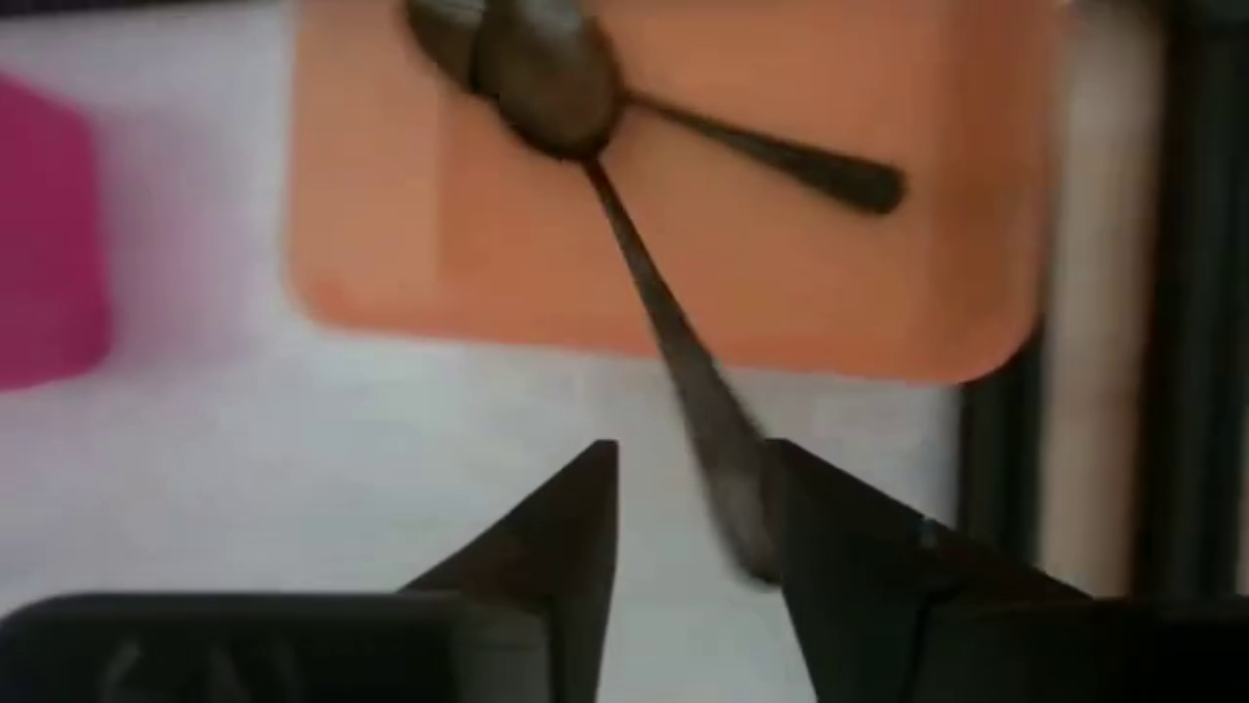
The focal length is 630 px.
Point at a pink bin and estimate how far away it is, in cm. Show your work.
Position in the image: (53, 291)
Edges: (55, 104), (55, 377)
Apparent span = 377 - 104 = 273 px
Physical span ≈ 10.2 cm
Distance from the camera = focal length · physical span / apparent span = 630 · 10.2 / 273 = 23.5 cm
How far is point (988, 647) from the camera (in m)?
0.050
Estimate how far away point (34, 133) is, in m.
0.224
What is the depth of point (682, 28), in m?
0.209
